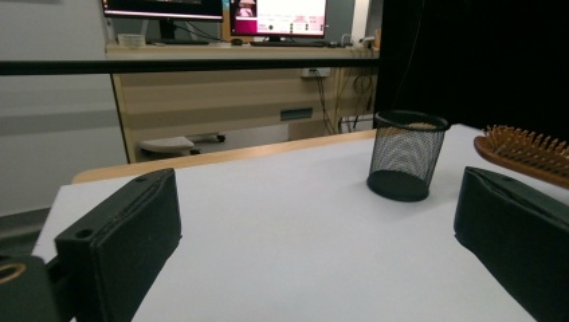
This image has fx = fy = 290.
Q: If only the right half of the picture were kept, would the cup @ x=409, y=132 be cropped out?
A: no
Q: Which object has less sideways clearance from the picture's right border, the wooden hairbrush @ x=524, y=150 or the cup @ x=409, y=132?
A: the wooden hairbrush
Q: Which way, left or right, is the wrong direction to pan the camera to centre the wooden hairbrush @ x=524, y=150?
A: left
